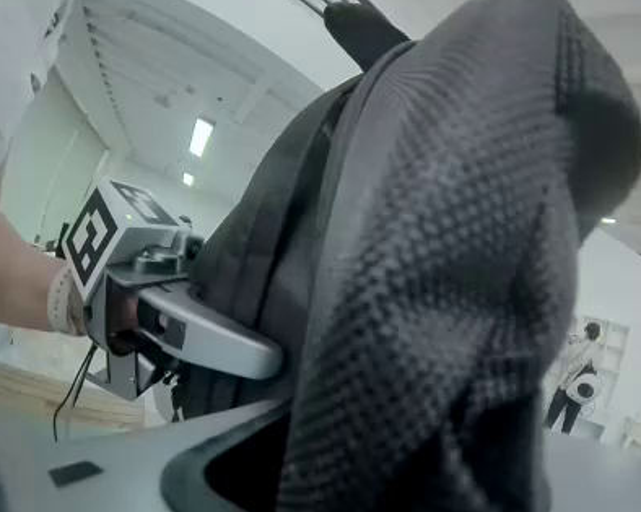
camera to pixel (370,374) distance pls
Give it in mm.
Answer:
Depth: 55mm.
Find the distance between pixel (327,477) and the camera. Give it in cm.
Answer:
5.1cm or so.
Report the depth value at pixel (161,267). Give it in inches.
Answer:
I'd say 6.8in.
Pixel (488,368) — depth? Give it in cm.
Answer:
Maybe 5.2cm.
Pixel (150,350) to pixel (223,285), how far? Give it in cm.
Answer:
Roughly 10.4cm in a straight line.
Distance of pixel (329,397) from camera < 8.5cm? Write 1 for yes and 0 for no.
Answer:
1
